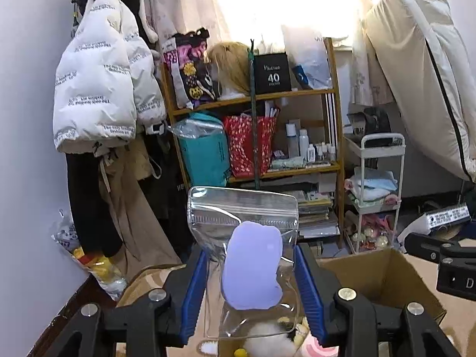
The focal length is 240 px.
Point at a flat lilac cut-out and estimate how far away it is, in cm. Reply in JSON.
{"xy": [253, 271], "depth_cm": 11.2}
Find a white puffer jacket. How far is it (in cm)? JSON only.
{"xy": [102, 92], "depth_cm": 56.4}
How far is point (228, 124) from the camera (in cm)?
92.3
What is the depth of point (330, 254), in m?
1.070
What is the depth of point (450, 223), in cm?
13.9
